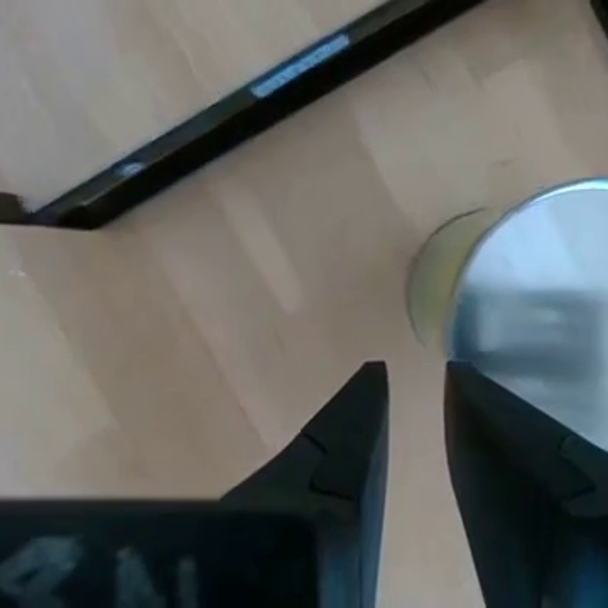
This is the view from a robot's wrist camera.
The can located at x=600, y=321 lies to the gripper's right.
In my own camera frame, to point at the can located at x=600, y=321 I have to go up.
